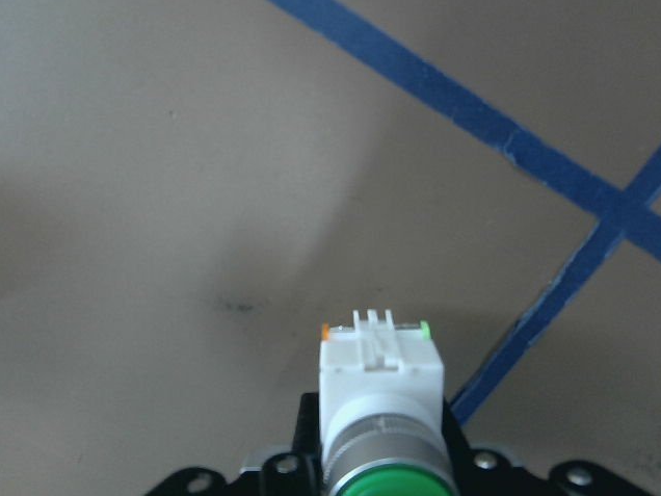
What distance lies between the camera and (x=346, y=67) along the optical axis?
5.46 inches

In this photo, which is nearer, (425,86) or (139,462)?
(425,86)

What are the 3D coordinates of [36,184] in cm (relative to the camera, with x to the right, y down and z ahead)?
(-9.4, -2.0, 15.5)

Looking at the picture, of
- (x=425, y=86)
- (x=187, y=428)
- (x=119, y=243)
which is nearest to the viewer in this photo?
(x=425, y=86)

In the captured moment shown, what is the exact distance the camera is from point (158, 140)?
0.487 ft

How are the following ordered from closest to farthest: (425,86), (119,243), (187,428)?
(425,86) → (119,243) → (187,428)

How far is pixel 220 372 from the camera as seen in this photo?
0.569 feet

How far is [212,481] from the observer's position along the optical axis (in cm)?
10.7

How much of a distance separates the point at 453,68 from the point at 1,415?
0.204 metres

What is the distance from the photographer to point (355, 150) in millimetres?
146

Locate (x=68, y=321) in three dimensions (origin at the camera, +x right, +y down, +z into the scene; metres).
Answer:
(-0.092, 0.026, 0.170)

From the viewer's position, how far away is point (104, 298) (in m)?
0.167

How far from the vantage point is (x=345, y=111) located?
14.3 centimetres

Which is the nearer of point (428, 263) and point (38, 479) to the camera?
point (428, 263)

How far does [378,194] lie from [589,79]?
0.069m

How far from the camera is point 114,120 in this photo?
0.483 feet

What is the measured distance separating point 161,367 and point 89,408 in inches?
1.37

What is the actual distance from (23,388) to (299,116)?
0.474 ft

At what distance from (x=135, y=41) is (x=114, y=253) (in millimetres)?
67

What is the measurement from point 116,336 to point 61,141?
6.8 cm

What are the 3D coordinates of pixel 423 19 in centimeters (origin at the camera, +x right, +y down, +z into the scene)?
(2.6, -6.4, 13.4)

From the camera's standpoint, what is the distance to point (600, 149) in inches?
5.59

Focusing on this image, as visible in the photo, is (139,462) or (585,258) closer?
(585,258)
